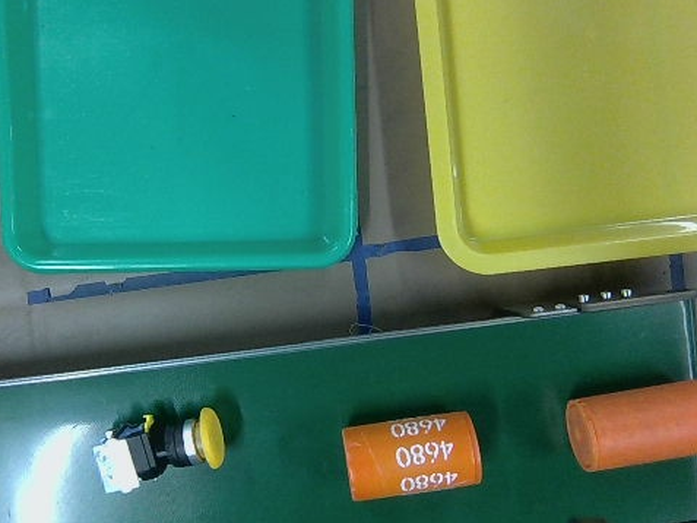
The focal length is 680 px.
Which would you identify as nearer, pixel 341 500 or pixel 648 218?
pixel 341 500

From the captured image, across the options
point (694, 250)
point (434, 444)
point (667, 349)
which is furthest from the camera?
point (694, 250)

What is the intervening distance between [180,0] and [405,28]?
165 millimetres

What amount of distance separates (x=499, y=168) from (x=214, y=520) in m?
0.321

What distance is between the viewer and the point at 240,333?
0.506 meters

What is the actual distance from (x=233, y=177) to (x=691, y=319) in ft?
1.076

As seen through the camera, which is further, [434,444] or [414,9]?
[414,9]

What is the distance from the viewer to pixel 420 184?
1.677 ft

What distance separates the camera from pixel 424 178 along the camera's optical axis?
511 millimetres

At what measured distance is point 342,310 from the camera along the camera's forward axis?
20.09 inches

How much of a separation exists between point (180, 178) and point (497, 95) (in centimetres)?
24.1

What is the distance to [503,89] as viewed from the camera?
1.677ft

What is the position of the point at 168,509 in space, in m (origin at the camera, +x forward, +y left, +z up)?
(0.439, 0.119, -0.165)

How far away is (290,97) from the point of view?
0.502 metres

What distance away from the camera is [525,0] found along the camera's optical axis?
51.1 centimetres

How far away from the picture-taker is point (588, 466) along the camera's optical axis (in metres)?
0.437

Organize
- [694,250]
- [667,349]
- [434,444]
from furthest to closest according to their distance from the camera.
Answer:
[694,250], [667,349], [434,444]

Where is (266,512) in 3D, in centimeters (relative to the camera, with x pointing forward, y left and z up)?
(44.3, 5.4, -16.7)

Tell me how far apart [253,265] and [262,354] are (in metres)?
0.072

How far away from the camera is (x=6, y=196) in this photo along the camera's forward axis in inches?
18.54

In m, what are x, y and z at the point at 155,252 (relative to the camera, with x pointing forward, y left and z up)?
(0.489, 0.141, 0.007)

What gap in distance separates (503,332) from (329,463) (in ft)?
0.469
